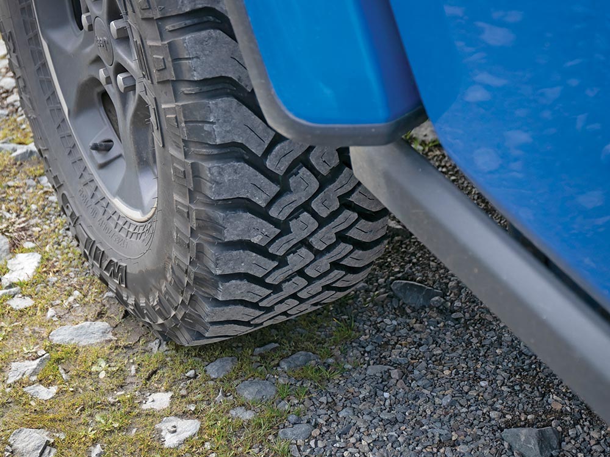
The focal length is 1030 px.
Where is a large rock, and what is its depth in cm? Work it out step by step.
Pixel: (82, 334)
Opposite edges: (49, 336), (111, 331)
Size in pixels = sqrt((111 - 49)**2 + (336 - 331)**2) = 62 px
True size ~ 7.5 cm
Distance from the camera = focal length * true size / size in pixels = 1030 * 7.5 / 62 = 124.6 cm
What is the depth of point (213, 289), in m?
1.003
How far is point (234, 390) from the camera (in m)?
1.141
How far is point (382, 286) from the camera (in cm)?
125.7
